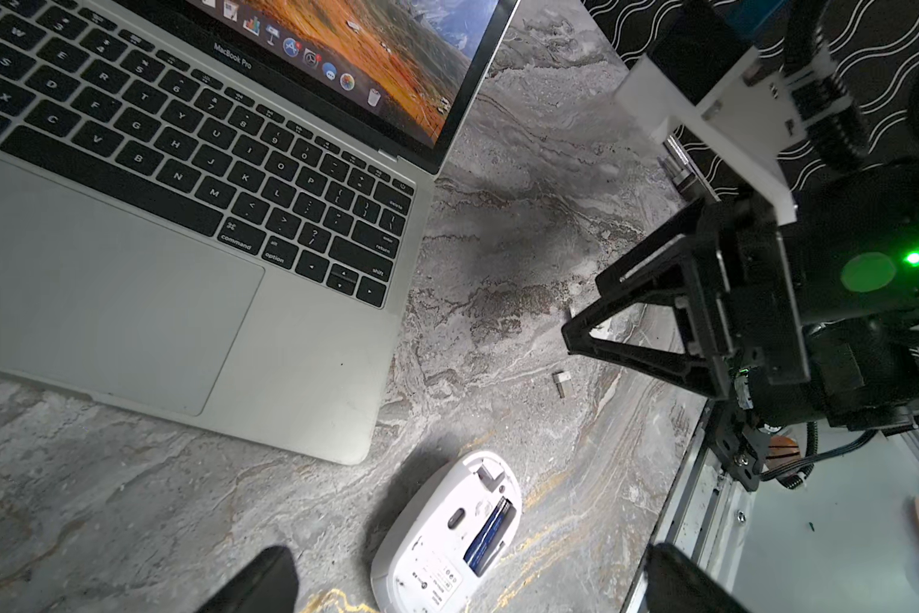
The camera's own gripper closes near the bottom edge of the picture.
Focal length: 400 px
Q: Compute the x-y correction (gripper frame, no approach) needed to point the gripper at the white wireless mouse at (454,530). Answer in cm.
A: 1.1 cm left, 9.7 cm down
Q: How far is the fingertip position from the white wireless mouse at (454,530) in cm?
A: 13.3 cm
